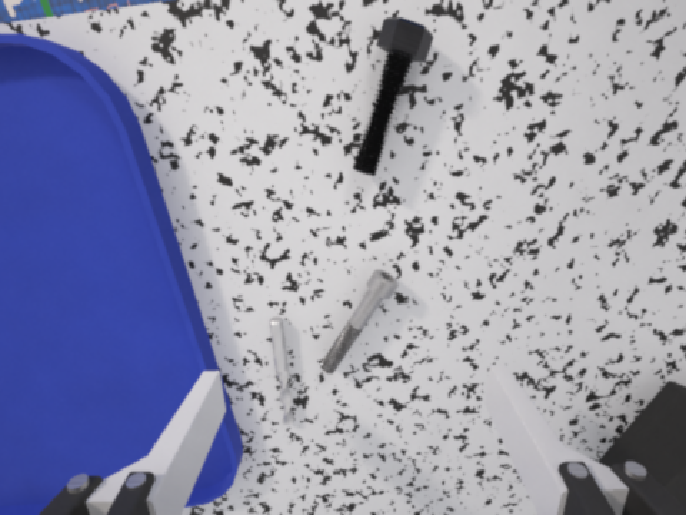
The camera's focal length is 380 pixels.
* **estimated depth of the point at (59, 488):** 22.6 cm.
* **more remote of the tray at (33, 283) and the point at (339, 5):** The tray at (33, 283).
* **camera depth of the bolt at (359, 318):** 16.9 cm.
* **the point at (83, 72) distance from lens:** 13.5 cm.
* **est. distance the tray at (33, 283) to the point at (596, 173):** 24.7 cm.
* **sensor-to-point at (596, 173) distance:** 15.1 cm.
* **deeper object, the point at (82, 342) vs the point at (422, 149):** The point at (82, 342).
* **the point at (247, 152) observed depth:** 15.4 cm.
